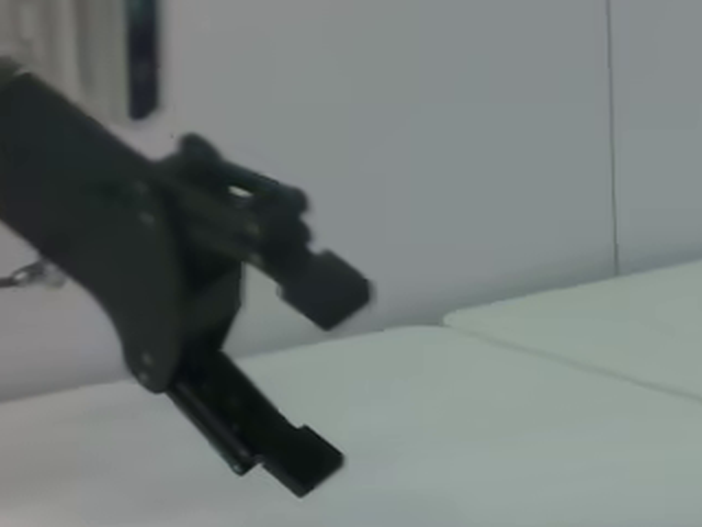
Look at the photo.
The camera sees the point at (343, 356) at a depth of 82 cm.
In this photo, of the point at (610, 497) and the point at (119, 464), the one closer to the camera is the point at (610, 497).
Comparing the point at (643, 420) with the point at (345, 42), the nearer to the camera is the point at (643, 420).
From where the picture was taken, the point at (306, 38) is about 85 cm away.
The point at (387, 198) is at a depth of 89 cm.
